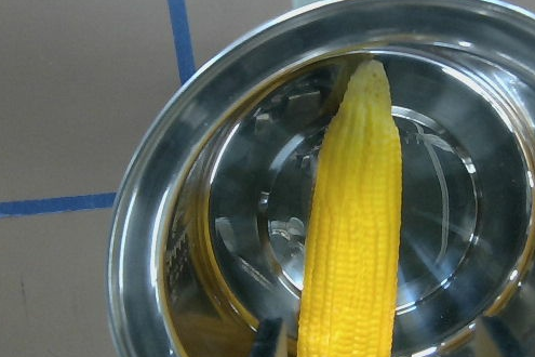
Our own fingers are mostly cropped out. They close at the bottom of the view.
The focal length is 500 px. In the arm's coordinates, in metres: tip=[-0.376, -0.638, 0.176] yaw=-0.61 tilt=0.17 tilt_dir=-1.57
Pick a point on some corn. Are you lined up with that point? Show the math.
Corn: pixel (352, 239)
Going straight down, the gripper lands at: (348, 238)
Error right in the image ≈ 0.002 m
Error up in the image ≈ -0.001 m
Image right, in the arm's axes = (cos(yaw), sin(yaw)) = (cos(-0.61), sin(-0.61)) = (0.820, -0.573)
Image up, in the arm's axes = (-sin(yaw), cos(yaw)) = (0.573, 0.820)
Move = error right × image right + error up × image up = 0.002 × (0.820, -0.573) + (-0.001) × (0.573, 0.820) = (0.001, -0.002) m
New position = tip + move = (-0.376, -0.638) + (0.001, -0.002) = (-0.375, -0.640) m
Distance to move = √(0.001² + (-0.002)²) = 0.002 m
Lined up (within 0.02 m)? 0.002 < 0.02, so yes
